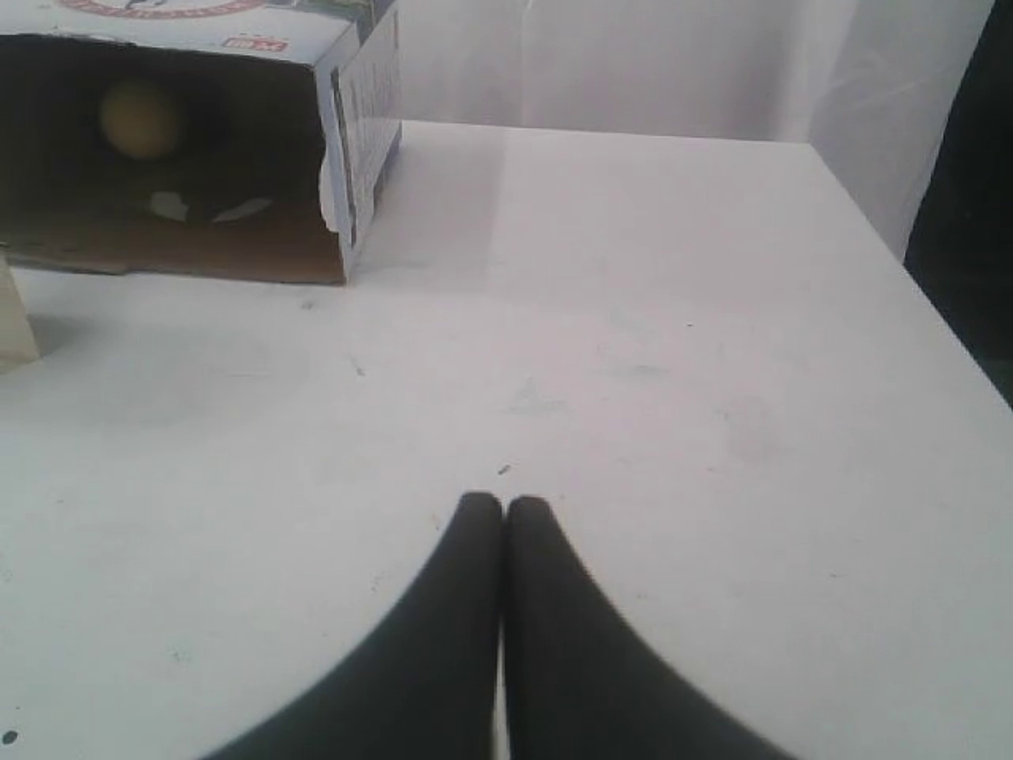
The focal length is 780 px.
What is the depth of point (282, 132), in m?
0.619
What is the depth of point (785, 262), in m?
0.518
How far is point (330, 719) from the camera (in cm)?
6.3
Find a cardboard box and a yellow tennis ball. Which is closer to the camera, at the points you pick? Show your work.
Cardboard box: at (301, 72), depth ≈ 39.2 cm
Yellow tennis ball: at (143, 117), depth ≈ 56.4 cm
Comparison: 39.2 < 56.4
Closer to the camera: cardboard box
